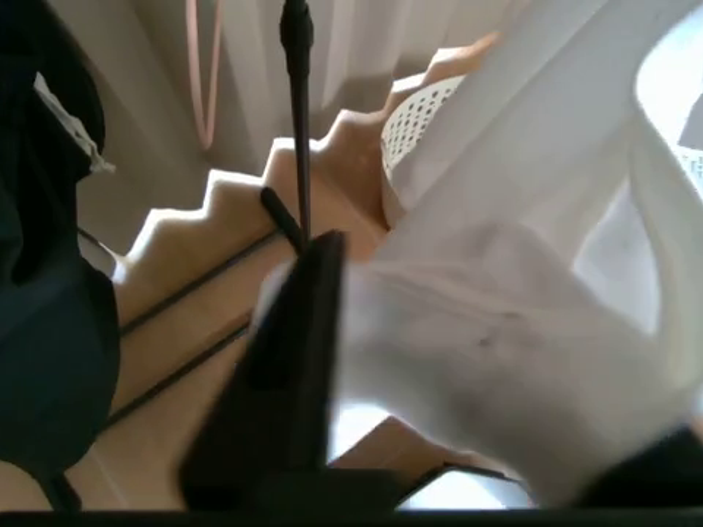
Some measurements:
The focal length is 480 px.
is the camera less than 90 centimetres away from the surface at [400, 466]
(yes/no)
No
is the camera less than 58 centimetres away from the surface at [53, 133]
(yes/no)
Yes
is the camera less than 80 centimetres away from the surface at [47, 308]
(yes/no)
Yes
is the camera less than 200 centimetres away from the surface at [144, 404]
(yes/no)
Yes
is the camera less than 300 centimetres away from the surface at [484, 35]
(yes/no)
Yes
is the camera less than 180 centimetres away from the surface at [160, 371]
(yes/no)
Yes
